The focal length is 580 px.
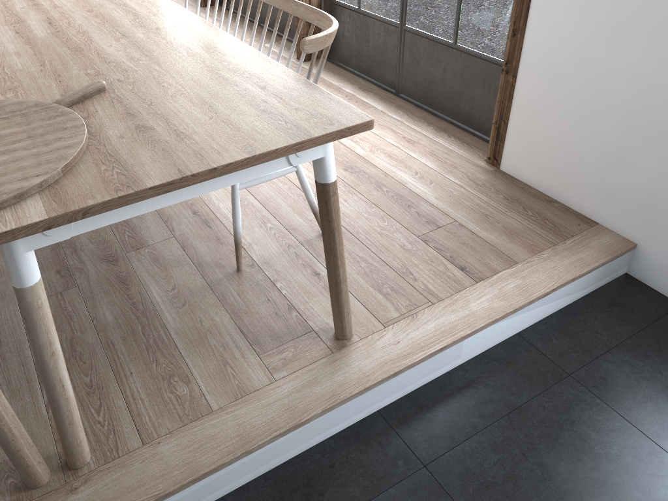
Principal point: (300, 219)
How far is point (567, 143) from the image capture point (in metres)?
2.29

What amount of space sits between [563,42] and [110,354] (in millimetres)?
1952

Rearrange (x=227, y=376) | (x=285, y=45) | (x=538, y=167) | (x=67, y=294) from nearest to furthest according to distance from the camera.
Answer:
(x=227, y=376)
(x=67, y=294)
(x=538, y=167)
(x=285, y=45)

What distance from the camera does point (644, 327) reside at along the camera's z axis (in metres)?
2.00

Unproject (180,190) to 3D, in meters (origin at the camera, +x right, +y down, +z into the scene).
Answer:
(-0.27, -0.07, 1.30)

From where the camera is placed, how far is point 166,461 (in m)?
1.49

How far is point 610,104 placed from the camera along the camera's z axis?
2081mm

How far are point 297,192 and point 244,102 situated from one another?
107 cm

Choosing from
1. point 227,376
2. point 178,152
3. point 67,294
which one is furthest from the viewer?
point 67,294

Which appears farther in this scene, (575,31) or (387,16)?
(387,16)

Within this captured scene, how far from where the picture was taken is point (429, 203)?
2.44 m

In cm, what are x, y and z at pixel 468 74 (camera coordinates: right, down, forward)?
(82, -71, 284)

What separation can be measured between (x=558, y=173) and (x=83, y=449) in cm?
201

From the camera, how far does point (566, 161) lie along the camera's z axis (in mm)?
2323

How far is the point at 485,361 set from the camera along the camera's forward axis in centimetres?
190

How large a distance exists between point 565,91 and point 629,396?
1.13 metres

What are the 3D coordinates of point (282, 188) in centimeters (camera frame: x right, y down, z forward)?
(-8, -14, 258)

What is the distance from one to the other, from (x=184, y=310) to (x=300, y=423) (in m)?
0.60

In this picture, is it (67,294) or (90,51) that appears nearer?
(90,51)

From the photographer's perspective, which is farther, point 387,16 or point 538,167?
point 387,16

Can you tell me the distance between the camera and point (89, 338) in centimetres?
186

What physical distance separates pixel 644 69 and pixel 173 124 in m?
1.58

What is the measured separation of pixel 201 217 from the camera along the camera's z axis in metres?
2.42
